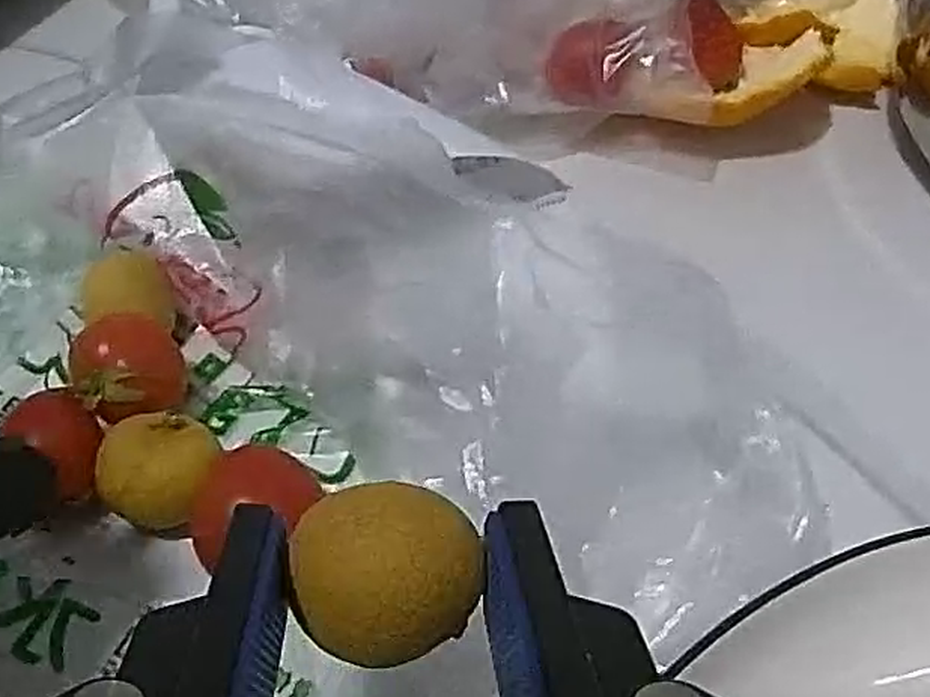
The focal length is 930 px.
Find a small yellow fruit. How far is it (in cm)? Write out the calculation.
Pixel: (157, 458)
Edge pixels: (126, 520), (176, 413)
Span in pixels = sqrt((176 - 126)**2 + (520 - 413)**2) = 118 px
True span ~ 2.5 cm
Depth = focal length * true span / span in pixels = 930 * 2.5 / 118 = 19.7 cm
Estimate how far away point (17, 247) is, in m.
0.243
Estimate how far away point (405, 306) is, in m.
0.214
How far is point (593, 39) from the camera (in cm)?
26.9
